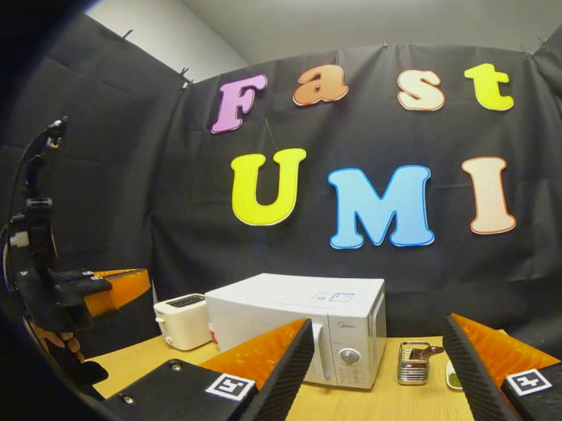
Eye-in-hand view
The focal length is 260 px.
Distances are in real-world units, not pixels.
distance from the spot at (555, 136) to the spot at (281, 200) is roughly 104.9 centimetres
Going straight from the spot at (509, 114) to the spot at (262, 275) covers 109.7 centimetres.
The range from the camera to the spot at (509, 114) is 58.7 centimetres.
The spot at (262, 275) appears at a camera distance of 82.8 centimetres.
